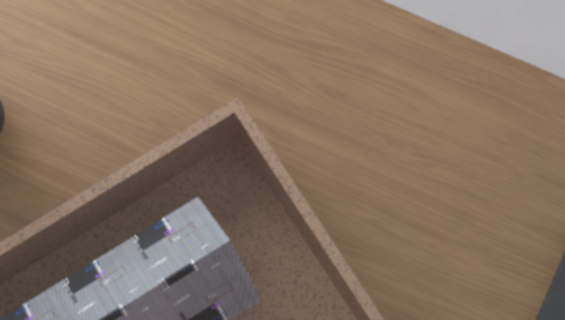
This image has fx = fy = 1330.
**Which has more distance from the camera: the surface at 514,13 or the surface at 498,234?**
The surface at 514,13.

**What's the depth of the surface at 204,303 in this frame?**
1.003 m.

**distance from camera to the surface at 254,220?**
1.083 m.

**Using depth, how far is the surface at 496,145 from the surface at 204,303?**
0.284 m.

**Camera-to-surface at 64,151 range?**
1.103 m.

**Find the distance between the surface at 149,209 and the camera.**
1.086 m.

**What's the camera depth reading for the surface at 496,145?**
1.101 m.

